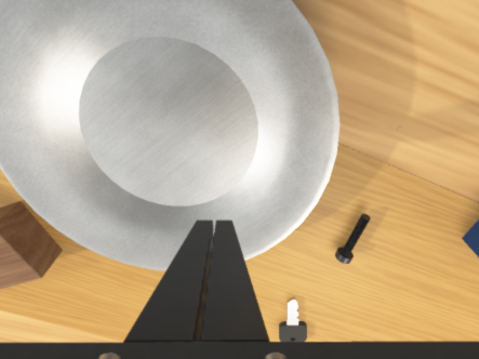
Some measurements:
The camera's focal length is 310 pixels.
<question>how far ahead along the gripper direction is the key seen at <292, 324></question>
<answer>roughly 4.5 cm</answer>
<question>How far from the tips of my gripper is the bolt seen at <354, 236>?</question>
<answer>roughly 8.9 cm</answer>
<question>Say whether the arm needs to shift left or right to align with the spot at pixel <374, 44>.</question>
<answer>right</answer>
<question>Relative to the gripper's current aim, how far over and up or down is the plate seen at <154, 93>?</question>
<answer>left: 2.8 cm and up: 4.1 cm</answer>
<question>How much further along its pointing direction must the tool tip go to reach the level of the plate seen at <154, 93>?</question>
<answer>roughly 4.2 cm</answer>
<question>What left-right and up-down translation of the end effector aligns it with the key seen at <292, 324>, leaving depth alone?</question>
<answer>right: 4.5 cm and down: 11.9 cm</answer>
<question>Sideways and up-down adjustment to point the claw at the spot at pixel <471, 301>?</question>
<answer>right: 16.1 cm and down: 9.6 cm</answer>
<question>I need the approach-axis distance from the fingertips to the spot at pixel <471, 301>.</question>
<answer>roughly 4.5 cm</answer>
